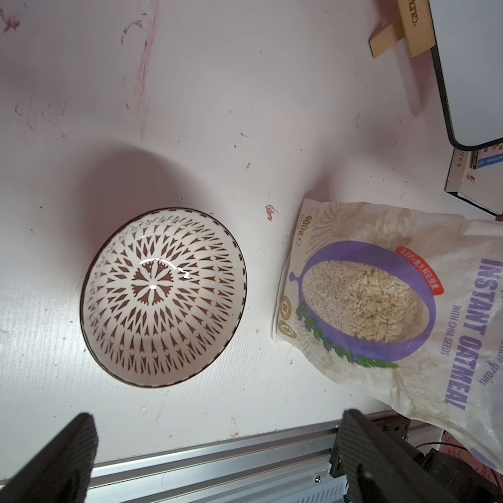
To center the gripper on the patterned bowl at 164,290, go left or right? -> left
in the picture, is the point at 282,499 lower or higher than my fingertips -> lower
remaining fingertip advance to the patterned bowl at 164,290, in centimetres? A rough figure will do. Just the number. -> 14
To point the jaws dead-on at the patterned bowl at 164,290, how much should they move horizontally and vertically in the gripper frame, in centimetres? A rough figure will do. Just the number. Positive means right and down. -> [-4, 4]
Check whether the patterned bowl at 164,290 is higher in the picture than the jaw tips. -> yes
